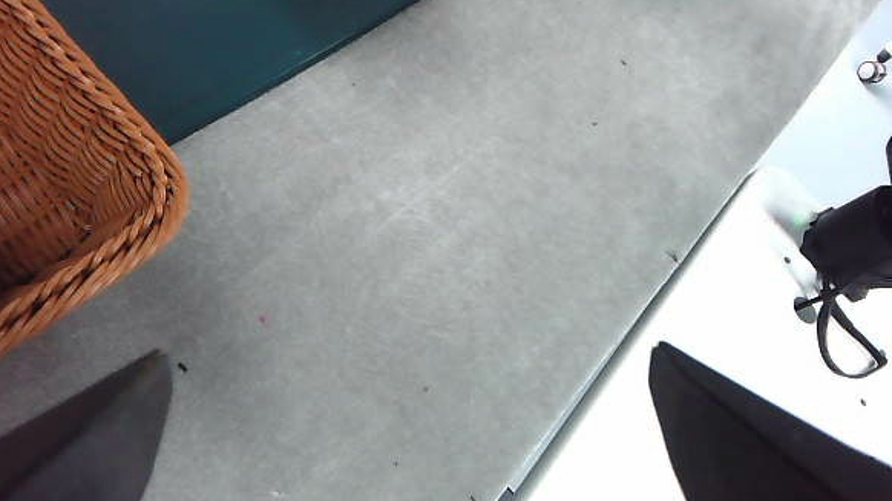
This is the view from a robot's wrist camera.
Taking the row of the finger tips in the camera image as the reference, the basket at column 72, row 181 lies above it.
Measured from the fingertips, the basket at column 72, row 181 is 10.2 in away.
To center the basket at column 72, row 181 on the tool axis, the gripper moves 6.3 in to the left and 1.4 in down.
